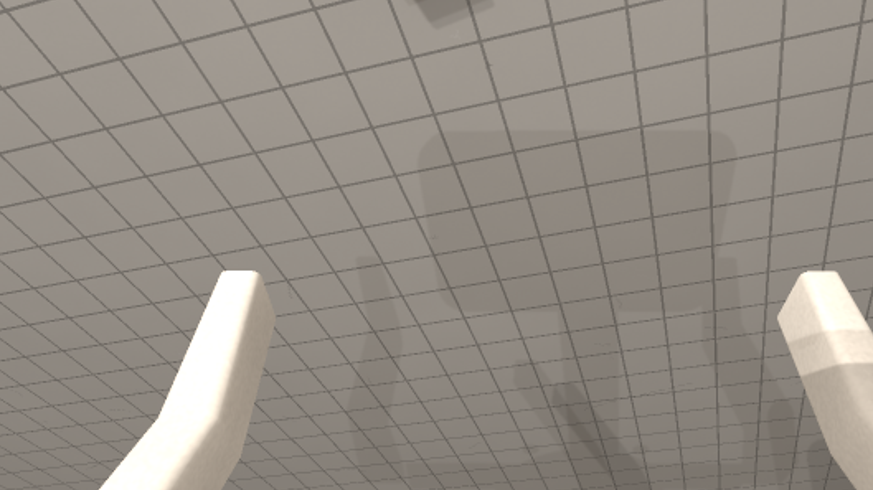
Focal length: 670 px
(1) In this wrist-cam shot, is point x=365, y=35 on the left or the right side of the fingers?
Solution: Left.
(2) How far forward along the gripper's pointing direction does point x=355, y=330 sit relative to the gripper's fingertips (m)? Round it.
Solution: ~0.06 metres.
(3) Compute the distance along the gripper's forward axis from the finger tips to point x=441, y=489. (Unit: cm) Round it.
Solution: ~6 centimetres.
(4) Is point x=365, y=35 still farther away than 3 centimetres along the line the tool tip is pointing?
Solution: Yes.
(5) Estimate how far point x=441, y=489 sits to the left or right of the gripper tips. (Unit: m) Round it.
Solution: Left by 0.03 metres.
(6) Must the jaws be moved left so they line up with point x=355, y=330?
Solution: Yes.
